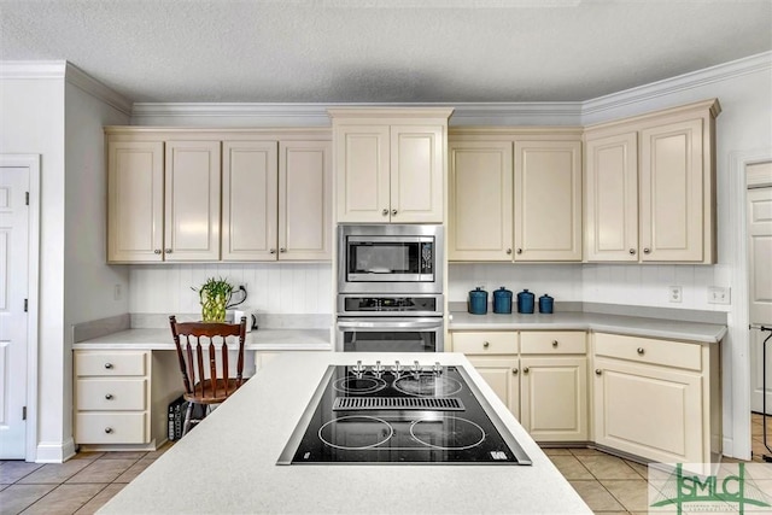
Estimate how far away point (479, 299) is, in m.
3.40
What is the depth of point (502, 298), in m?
3.41
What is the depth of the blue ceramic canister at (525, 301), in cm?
341.4
